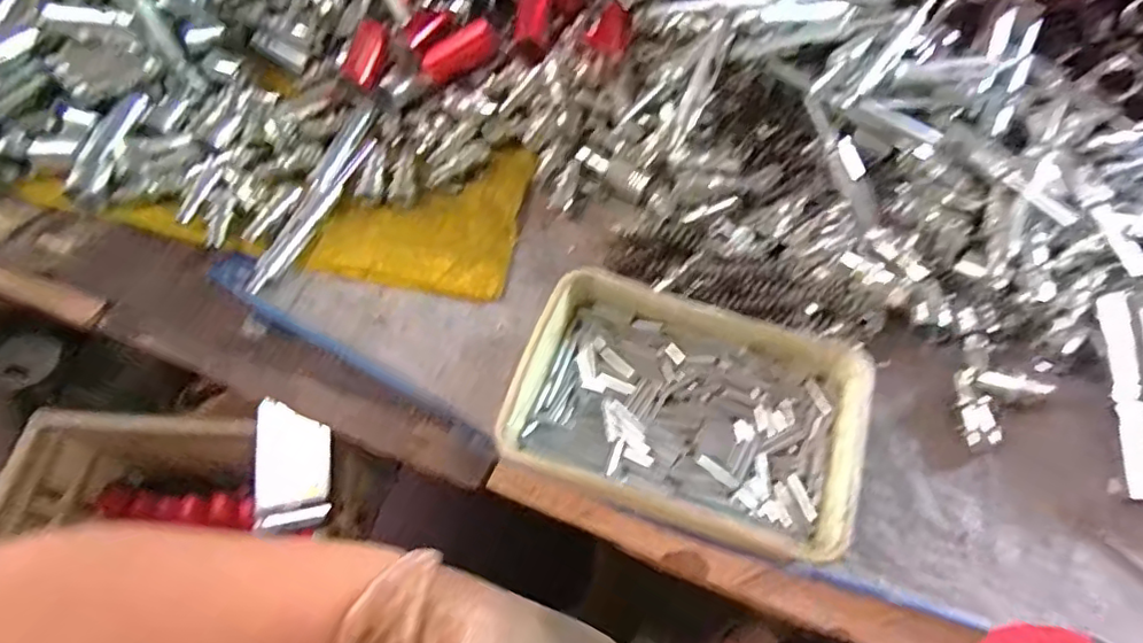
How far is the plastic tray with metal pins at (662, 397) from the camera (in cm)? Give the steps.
Edge pixels: (514, 367), (861, 472)
Physical size ≈ 22.2 cm
Size in pixels = √((861 − 514)² + (472 − 367)²) = 363 px
Focal length ≈ 650 px
Distance from the camera = focal length × physical size ÷ size in pixels = 650 × 22.2 ÷ 363 = 39.8 cm
